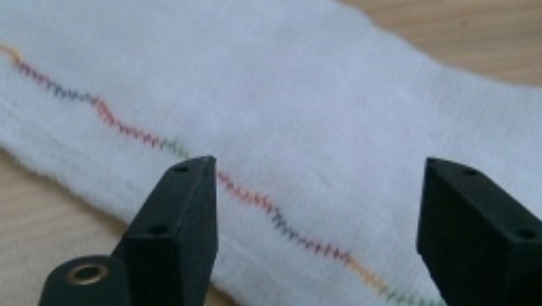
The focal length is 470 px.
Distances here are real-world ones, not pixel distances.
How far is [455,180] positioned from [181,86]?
0.353 ft

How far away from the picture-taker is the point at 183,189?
0.086m

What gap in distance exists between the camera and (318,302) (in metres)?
0.131

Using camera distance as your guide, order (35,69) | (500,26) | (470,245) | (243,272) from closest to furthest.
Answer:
(470,245), (243,272), (35,69), (500,26)

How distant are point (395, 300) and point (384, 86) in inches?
3.68

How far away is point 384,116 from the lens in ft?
0.604

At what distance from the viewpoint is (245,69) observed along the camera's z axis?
18.0cm

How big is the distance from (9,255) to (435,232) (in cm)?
10.6

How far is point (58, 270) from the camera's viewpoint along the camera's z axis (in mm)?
67

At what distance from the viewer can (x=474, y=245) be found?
7.9cm

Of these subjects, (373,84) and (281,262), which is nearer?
(281,262)

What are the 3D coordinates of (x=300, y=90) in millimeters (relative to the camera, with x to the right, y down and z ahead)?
(12, -24, 179)

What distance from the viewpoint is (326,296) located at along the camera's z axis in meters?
0.132

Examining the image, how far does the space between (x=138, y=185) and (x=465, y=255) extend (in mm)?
96

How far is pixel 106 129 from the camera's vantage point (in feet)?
0.495

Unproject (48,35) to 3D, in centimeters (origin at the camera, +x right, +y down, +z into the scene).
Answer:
(-8.0, -4.2, 16.7)

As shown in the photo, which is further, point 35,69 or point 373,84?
point 373,84

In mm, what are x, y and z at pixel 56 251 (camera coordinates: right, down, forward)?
(-58, 27, 125)

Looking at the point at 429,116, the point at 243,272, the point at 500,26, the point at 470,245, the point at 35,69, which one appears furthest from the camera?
the point at 500,26

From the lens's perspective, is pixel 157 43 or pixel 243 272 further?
pixel 157 43

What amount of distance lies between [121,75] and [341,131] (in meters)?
0.082

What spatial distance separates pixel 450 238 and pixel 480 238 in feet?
0.034

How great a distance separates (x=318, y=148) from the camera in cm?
16.4
